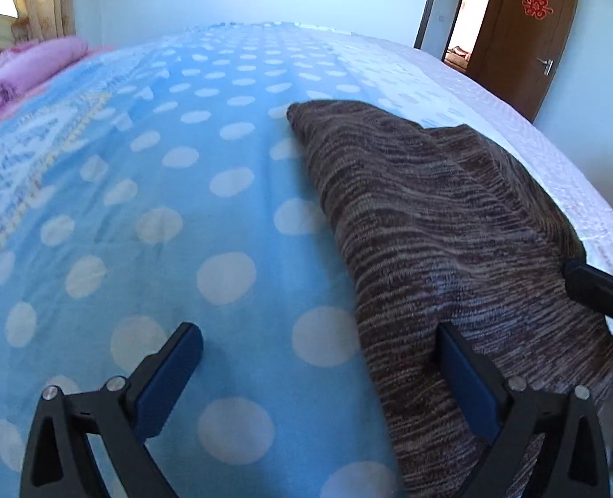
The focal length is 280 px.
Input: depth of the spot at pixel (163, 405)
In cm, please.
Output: The spot at pixel (163, 405) is at a depth of 7.0 centimeters.
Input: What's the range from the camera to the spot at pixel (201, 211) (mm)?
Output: The z-distance from the camera to the spot at pixel (201, 211) is 157 millimeters.
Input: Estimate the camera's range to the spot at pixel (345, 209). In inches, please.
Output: The range from the camera to the spot at pixel (345, 209) is 5.2 inches.
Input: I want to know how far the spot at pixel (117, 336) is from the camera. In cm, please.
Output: Looking through the camera, the spot at pixel (117, 336) is about 10.2 centimeters away.
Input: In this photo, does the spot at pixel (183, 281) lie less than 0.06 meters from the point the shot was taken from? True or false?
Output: false
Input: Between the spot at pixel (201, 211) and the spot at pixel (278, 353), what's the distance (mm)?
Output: The distance separating the spot at pixel (201, 211) and the spot at pixel (278, 353) is roughly 97 millimeters.
